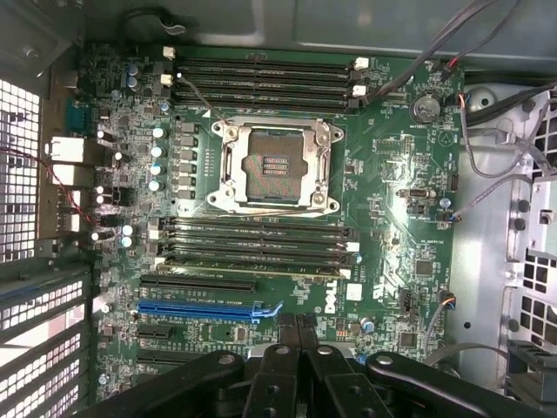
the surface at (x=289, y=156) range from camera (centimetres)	27
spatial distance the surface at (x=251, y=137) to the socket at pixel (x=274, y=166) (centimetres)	3
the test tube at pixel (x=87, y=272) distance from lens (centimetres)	Not visible
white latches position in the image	(x=352, y=246)
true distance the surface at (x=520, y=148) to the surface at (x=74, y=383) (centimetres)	40
